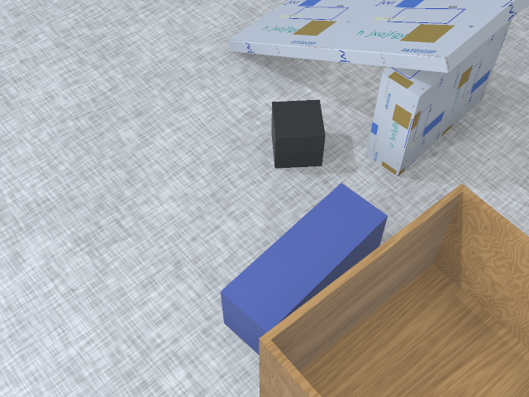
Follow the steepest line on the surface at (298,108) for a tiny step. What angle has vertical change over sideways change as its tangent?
0 deg
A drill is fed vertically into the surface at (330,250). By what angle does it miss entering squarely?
0 deg
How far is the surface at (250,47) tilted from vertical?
1 deg
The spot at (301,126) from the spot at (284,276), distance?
0.126 m
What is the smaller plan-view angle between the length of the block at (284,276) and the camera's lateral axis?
46 deg
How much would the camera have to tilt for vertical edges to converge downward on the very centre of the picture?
36 deg
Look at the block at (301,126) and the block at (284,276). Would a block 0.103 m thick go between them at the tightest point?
No
